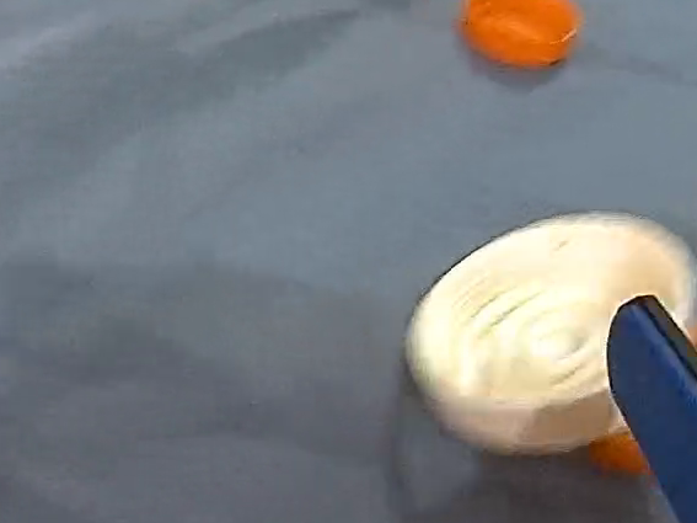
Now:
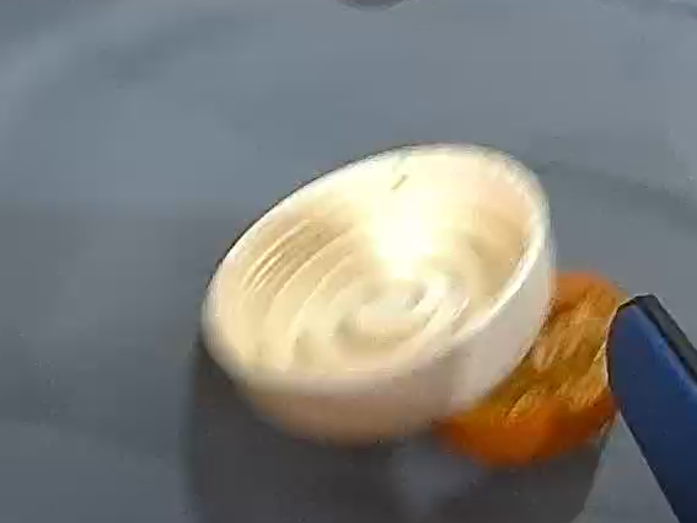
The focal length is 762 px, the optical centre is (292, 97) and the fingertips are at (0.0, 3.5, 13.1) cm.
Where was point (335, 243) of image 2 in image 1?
[512, 294]
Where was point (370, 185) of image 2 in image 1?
[537, 247]
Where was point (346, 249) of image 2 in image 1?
[521, 299]
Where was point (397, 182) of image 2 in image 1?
[559, 246]
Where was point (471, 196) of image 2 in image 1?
[624, 259]
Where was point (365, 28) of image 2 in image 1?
[513, 110]
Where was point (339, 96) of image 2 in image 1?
[499, 170]
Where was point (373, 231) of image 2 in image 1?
[542, 286]
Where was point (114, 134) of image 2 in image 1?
[311, 197]
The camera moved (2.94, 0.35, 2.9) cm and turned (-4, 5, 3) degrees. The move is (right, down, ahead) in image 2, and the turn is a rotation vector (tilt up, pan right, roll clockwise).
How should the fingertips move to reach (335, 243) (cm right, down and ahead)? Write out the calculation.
Match in image 1: (512, 294)
Lens distortion: too large to triangulate
Estimated depth ≈ 13.9 cm
Right of the camera = (x − centre x) × depth / focal length = (335 − 292) × 13.9 / 762 = 0.8 cm
Down from the camera = (y − centre y) × depth / focal length = (243 − 97) × 13.9 / 762 = 2.7 cm
Offset = (right, down, depth) − fingertips = (0.8, 2.7, 13.9) − (0.0, 3.5, 13.1) = (0.8, -0.8, 0.8) cm
If I closed now, would that point be between the fingertips? maybe
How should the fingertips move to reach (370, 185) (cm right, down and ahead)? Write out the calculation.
Match in image 1: (537, 247)
Lens distortion: too large to triangulate
Estimated depth ≈ 14.5 cm
Right of the camera = (x − centre x) × depth / focal length = (370 − 292) × 14.5 / 762 = 1.5 cm
Down from the camera = (y − centre y) × depth / focal length = (185 − 97) × 14.5 / 762 = 1.7 cm
Offset = (right, down, depth) − fingertips = (1.5, 1.7, 14.5) − (0.0, 3.5, 13.1) = (1.5, -1.8, 1.4) cm
If I closed now, would that point be between the fingertips? no
